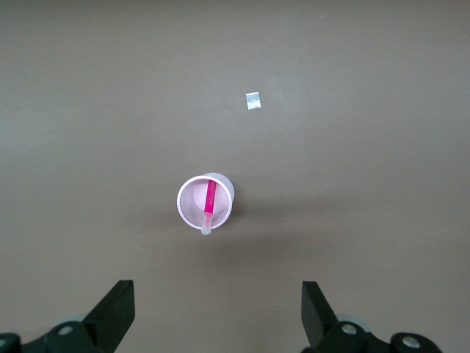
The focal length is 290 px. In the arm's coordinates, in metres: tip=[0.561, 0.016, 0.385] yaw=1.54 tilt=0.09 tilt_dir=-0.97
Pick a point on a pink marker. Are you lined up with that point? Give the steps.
Pink marker: pixel (206, 227)
Going straight down, the gripper lands at: (246, 183)
Error right in the picture ≈ -0.058 m
Error up in the picture ≈ -0.052 m
Picture right, in the arm's axes = (cos(yaw), sin(yaw)) = (cos(1.54), sin(1.54)) = (0.031, 1.000)
Picture up, in the arm's axes = (-sin(yaw), cos(yaw)) = (-1.000, 0.031)
Move = error right · picture right + error up · picture up = -0.058 · (0.031, 1.000) + (-0.052) · (-1.000, 0.031) = (0.050, -0.060) m
Target = tip + move = (0.561, 0.016) + (0.050, -0.060) = (0.611, -0.044) m
Length of the move = √(0.050² + (-0.060)²) = 0.078 m
Lined up (within 0.02 m)? 0.078 ≥ 0.02, so no
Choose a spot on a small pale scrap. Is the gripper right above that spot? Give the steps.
Small pale scrap: pixel (253, 102)
Going straight down, the gripper lands at: (246, 183)
Error right in the picture ≈ 0.015 m
Error up in the picture ≈ 0.153 m
Picture right, in the arm's axes = (cos(yaw), sin(yaw)) = (cos(1.54), sin(1.54)) = (0.031, 1.000)
Picture up, in the arm's axes = (-sin(yaw), cos(yaw)) = (-1.000, 0.031)
Move = error right · picture right + error up · picture up = 0.015 · (0.031, 1.000) + 0.153 · (-1.000, 0.031) = (-0.153, 0.020) m
Target = tip + move = (0.561, 0.016) + (-0.153, 0.020) = (0.408, 0.036) m
Length of the move = √((-0.153)² + 0.020²) = 0.154 m
Lined up (within 0.02 m)? 0.154 ≥ 0.02, so no
